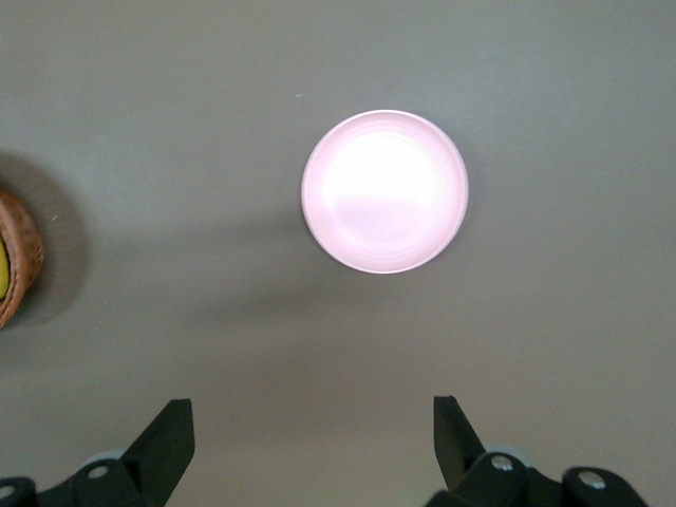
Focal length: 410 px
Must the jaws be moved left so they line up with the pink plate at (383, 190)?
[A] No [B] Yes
A

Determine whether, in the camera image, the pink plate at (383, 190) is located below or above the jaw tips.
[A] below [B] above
B

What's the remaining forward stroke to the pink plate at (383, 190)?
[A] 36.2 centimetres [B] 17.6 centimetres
A

